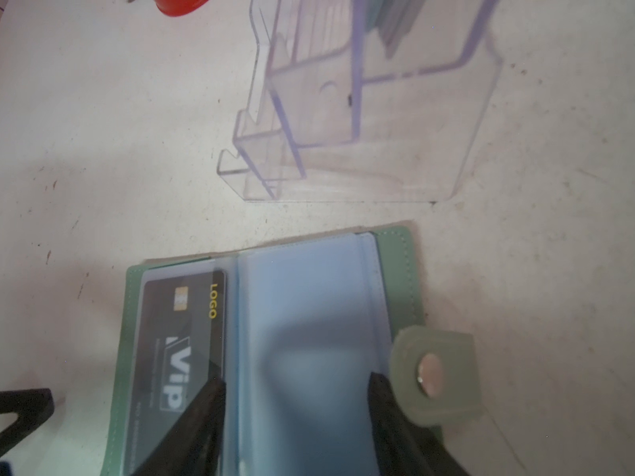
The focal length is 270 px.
Question: For this image, is the camera closer to the point at (143,55) or not, when compared with the point at (258,396)? Return a boolean.
Answer: False

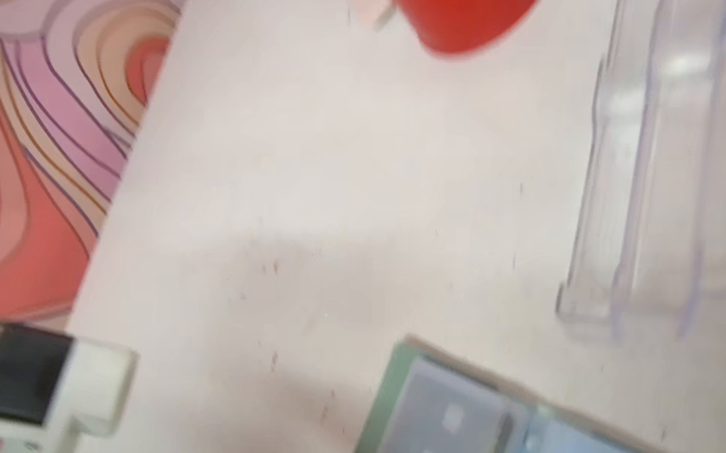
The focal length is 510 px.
Question: For this image, is the camera closer to the point at (703,208) or not, when compared with the point at (87,151)? Return a boolean.
Answer: True

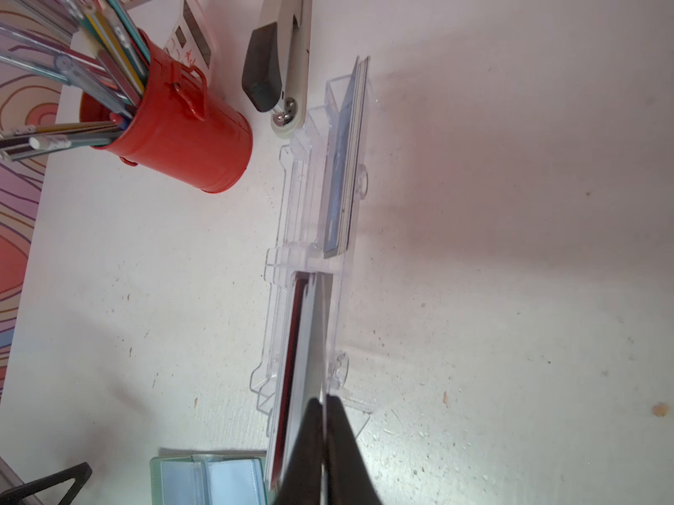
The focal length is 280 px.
Question: For this image, is the camera closer to the point at (402,406) or not, when compared with the point at (268,362)? Return a boolean.
Answer: True

